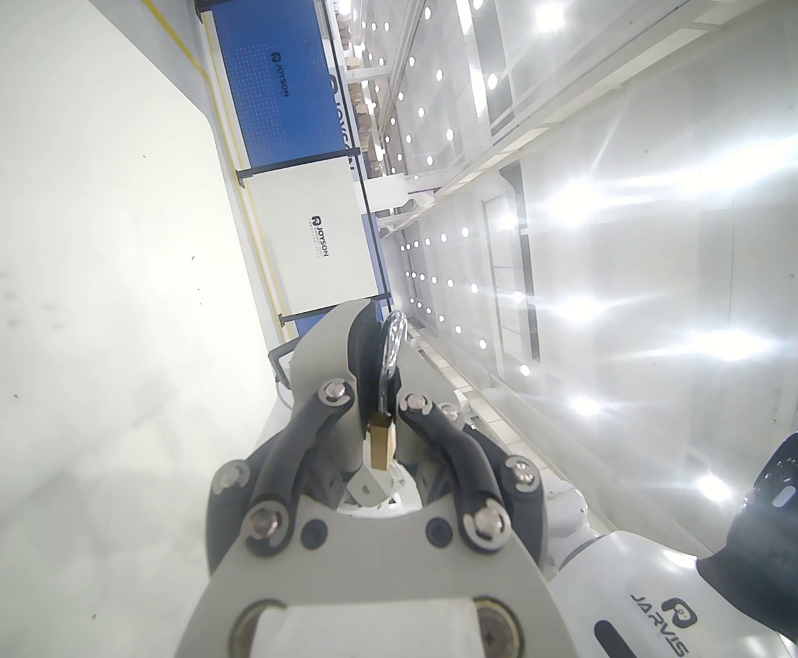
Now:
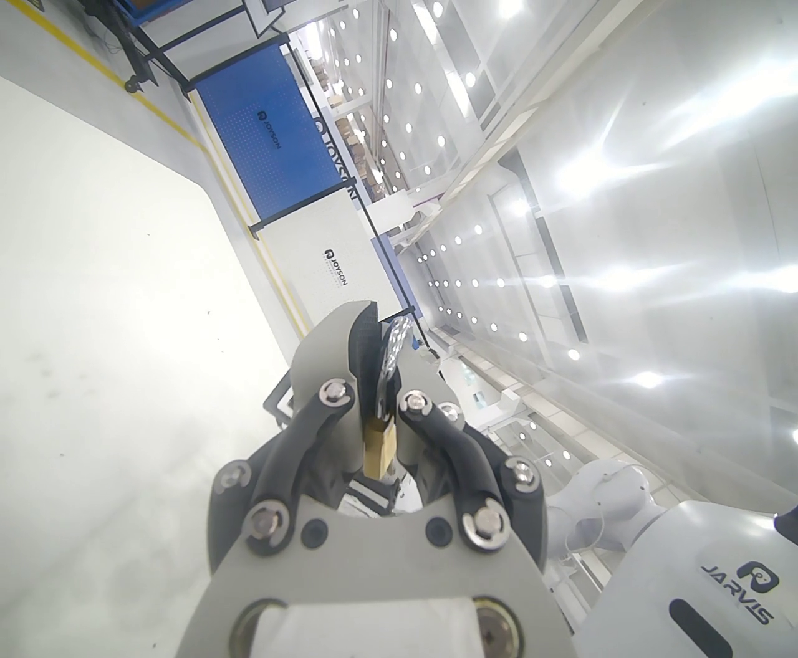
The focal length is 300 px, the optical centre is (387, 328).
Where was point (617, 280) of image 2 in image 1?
[580, 310]
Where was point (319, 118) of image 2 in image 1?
[334, 77]
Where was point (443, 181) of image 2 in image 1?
[442, 175]
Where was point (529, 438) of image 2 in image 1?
hidden
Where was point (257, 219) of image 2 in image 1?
[247, 165]
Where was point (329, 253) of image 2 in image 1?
[316, 220]
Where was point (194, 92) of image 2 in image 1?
[209, 13]
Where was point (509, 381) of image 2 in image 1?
[460, 383]
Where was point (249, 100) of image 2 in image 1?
[265, 37]
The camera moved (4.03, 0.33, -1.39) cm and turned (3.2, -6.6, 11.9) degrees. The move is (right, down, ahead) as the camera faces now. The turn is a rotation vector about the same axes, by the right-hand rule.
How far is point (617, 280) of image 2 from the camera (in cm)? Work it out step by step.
Same point in image 1: (580, 310)
Lens distortion: small
With the camera's turn undone = (580, 310) rotated by (-3.2, 6.6, -11.9) degrees = (624, 280)
Disparity in x = 624 - 617 = 7 px, too small to triangulate
Estimated depth ≈ 398.5 cm
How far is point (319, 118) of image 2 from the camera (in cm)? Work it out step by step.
Same point in image 1: (334, 77)
Lens distortion: too large to triangulate
Estimated depth ≈ 272.7 cm
